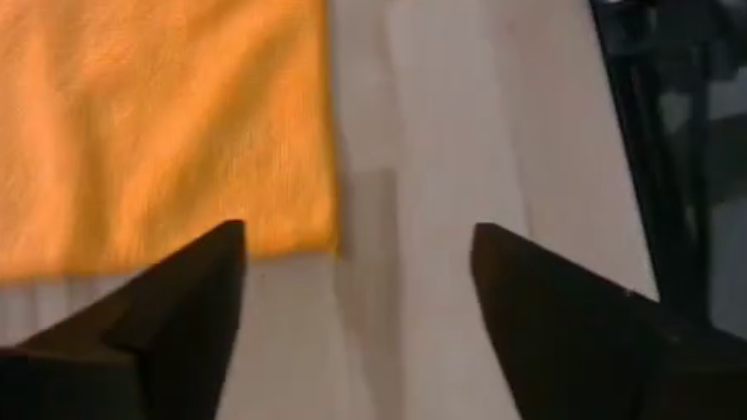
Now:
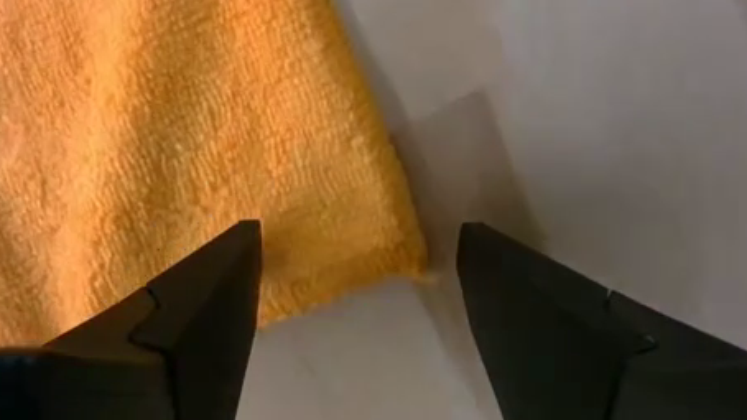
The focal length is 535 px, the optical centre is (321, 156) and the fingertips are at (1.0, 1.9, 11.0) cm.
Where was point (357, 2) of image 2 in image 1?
[344, 103]
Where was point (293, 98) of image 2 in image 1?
[298, 142]
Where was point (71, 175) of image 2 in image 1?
[157, 139]
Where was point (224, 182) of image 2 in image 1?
[246, 172]
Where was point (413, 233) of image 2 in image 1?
[338, 231]
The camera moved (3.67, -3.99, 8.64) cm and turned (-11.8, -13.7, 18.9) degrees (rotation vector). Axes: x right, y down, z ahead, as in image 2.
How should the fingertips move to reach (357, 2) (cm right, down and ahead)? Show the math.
In image 1: (344, 103)
Lens distortion: small
Corrected for the turn = (344, 103) rotated by (11.8, 13.7, -18.9) degrees = (439, -42)
Shift in x = 439 - 357 = 82 px
Pixels from centre = 439 - 321 = 118 px
Depth = (focal length * move right - pixels from centre * move ahead) / shift = (535 * 3.67 - 118 * 8.64) / 82 = (1963.45 - 1019.52) / 82 = 943.93 / 82 = 11.5 cm
Right of the camera = (x - centre x) * depth / focal length = (357 - 321) * 11.5 / 535 = 0.8 cm
Down from the camera = (y - centre y) * depth / focal length = (2 - 156) * 11.5 / 535 = -3.3 cm
From the fingertips = (right, down, depth) - fingertips = (0.8, -3.3, 11.5) - (1.0, 1.9, 11.0) = (-0.2, -5.2, 0.5) cm
Would closing now pinch that exact spot? no
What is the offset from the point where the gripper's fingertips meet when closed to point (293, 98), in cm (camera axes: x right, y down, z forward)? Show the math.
In image 1: (298, 142)
Lens distortion: small
Corrected for the turn = (298, 142) rotated by (11.8, 13.7, -18.9) degrees = (404, 17)
Shift in x = 404 - 293 = 111 px
Pixels from centre = 404 - 321 = 83 px
Depth = (focal length * move right - pixels from centre * move ahead) / shift = (535 * 3.67 - 83 * 8.64) / 111 = (1963.45 - 717.12) / 111 = 1246.33 / 111 = 11.2 cm
Right of the camera = (x - centre x) * depth / focal length = (293 - 321) * 11.2 / 535 = -0.6 cm
Down from the camera = (y - centre y) * depth / focal length = (98 - 156) * 11.2 / 535 = -1.2 cm
From the fingertips = (right, down, depth) - fingertips = (-0.6, -1.2, 11.2) - (1.0, 1.9, 11.0) = (-1.6, -3.1, 0.2) cm
Would closing now pinch that exact spot? no
